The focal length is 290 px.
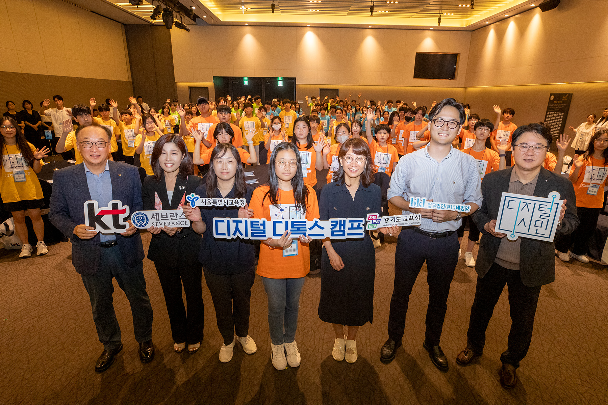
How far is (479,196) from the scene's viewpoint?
2.16 m

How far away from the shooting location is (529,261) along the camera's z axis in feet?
6.51

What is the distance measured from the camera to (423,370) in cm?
238

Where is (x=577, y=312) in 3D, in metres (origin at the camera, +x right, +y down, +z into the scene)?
(2.91, 1.17, 3.09)

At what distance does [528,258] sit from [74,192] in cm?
317

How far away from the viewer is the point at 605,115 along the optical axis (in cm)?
727

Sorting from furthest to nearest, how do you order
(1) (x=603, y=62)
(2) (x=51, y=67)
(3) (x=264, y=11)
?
1. (3) (x=264, y=11)
2. (2) (x=51, y=67)
3. (1) (x=603, y=62)

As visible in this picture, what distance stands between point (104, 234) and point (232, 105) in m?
11.7

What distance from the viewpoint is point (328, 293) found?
228cm

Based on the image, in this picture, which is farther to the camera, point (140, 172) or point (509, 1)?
point (509, 1)

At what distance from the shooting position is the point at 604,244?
13.2 ft

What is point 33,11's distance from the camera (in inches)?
373

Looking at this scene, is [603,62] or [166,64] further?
[166,64]

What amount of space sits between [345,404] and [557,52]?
12.9 m

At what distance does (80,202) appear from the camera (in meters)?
2.03

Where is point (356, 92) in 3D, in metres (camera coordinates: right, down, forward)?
(2.88, -6.00, 15.80)

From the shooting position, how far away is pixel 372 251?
7.23 ft

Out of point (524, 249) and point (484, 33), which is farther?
point (484, 33)

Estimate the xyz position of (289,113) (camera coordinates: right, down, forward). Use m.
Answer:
(-0.41, -2.49, 8.12)

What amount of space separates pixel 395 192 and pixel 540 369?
1922 mm

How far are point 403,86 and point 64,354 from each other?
1675 centimetres

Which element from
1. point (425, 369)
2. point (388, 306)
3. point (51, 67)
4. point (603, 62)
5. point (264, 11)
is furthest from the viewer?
point (264, 11)

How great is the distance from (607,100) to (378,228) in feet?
35.7
